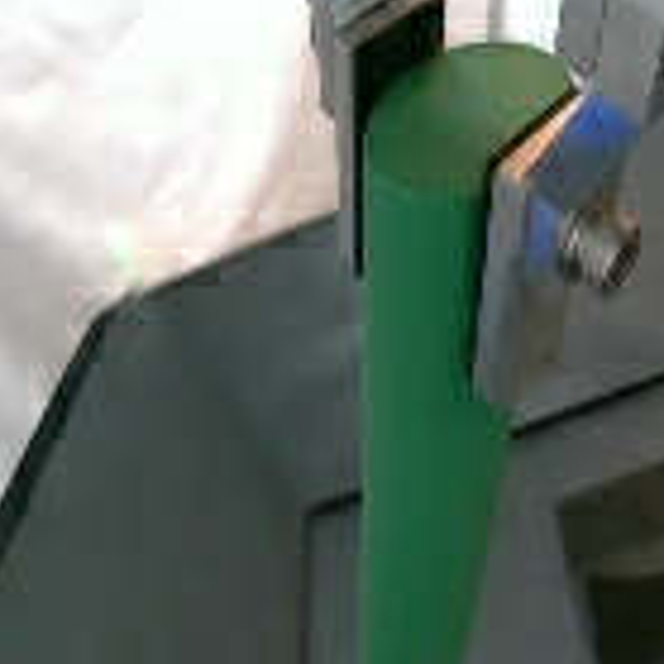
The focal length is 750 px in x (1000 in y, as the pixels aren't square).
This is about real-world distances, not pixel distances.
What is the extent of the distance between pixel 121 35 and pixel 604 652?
2.042 ft

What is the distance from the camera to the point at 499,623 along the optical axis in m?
0.51

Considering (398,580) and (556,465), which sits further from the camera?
(556,465)

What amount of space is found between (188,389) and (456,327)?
0.59 metres

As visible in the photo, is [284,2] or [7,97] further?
[7,97]

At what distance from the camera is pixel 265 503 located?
0.65 m

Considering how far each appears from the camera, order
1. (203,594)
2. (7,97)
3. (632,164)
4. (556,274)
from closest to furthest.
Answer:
(556,274), (203,594), (632,164), (7,97)

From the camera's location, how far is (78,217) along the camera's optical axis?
84.2 centimetres

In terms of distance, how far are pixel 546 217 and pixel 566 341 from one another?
0.58 metres

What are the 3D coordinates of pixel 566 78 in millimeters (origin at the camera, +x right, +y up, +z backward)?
(42, 33, -133)

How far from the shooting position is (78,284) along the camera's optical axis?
0.87 metres

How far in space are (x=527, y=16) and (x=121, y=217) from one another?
45.0 cm

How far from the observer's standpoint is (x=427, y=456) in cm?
14.6

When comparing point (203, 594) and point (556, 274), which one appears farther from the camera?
point (203, 594)

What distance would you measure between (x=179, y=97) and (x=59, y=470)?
354 mm

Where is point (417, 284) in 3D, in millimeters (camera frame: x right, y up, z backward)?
(14, 6, -124)

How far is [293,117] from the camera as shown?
79.4cm

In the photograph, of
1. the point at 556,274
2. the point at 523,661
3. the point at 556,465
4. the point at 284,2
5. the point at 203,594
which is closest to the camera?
the point at 556,274

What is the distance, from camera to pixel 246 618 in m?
0.55

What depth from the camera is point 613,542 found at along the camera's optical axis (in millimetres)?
510

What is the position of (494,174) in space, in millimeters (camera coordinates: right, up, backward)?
(25, 18, -118)

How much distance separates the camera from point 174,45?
2.550 feet
